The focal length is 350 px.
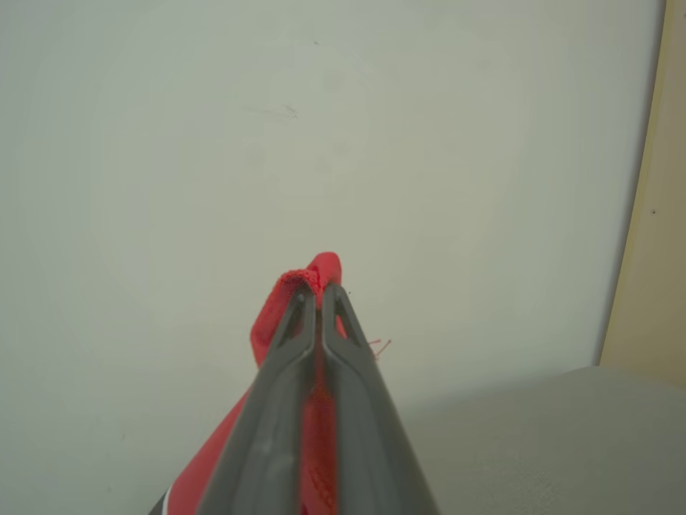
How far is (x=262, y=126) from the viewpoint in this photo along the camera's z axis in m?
0.494

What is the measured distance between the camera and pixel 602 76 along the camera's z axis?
708mm

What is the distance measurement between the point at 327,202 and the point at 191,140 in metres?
0.209

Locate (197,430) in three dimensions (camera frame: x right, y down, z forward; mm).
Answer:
(-234, 276, 531)

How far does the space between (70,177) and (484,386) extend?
83.2cm

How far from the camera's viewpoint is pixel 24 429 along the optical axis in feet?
1.417

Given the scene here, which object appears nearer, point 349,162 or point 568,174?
point 349,162

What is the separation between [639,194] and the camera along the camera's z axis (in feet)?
2.455

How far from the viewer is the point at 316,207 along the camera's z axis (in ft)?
1.788

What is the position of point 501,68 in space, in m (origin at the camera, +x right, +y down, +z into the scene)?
(0.275, -0.327, 0.619)

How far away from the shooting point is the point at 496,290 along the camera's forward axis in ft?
2.392

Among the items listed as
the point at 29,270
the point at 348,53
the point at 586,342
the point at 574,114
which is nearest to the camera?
the point at 29,270

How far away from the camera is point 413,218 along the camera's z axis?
0.616m

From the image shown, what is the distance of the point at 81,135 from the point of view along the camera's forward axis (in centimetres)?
41.2

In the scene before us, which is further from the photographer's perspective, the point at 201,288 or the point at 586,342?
the point at 586,342

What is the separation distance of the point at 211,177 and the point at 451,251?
0.440 meters

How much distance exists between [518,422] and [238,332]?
485 millimetres
